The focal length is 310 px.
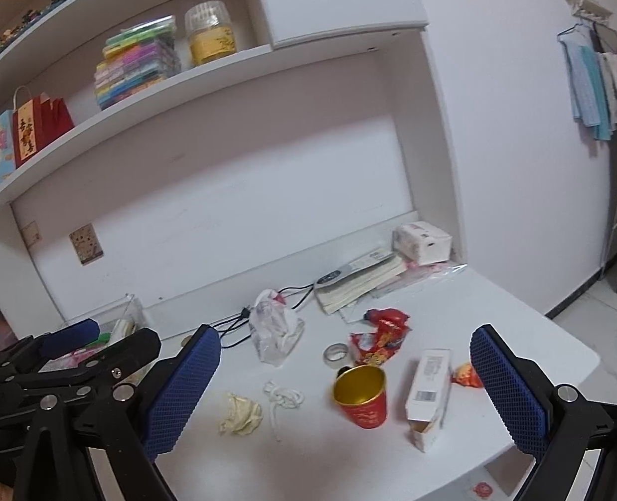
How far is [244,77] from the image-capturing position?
55.6 cm

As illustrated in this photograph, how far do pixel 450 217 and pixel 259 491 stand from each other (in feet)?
2.084

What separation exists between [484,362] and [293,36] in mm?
495

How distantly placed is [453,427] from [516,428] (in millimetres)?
345

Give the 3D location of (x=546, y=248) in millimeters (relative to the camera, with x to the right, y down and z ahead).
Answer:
(973, -3, 990)

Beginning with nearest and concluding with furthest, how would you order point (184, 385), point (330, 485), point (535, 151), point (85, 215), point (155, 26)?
point (184, 385) < point (330, 485) < point (155, 26) < point (85, 215) < point (535, 151)

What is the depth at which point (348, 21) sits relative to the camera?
401mm

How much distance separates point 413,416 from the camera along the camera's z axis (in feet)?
1.031

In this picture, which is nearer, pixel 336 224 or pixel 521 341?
pixel 521 341

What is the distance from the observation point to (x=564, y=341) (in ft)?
1.152

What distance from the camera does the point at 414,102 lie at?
1.892ft

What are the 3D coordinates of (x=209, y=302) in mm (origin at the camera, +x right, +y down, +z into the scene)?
(-253, 130, 747)

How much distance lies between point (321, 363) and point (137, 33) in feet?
2.184

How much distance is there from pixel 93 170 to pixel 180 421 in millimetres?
747

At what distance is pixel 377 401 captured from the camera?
34.6 centimetres

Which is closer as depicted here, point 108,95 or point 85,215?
point 108,95

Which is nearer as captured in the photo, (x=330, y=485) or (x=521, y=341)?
(x=330, y=485)

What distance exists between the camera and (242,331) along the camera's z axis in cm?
69.6

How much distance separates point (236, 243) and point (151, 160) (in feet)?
0.949

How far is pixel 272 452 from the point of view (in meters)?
0.382

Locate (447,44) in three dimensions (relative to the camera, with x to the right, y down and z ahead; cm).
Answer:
(37.7, -58.7, 66.1)

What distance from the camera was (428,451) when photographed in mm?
310

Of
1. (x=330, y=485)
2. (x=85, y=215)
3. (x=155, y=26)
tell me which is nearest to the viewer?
(x=330, y=485)
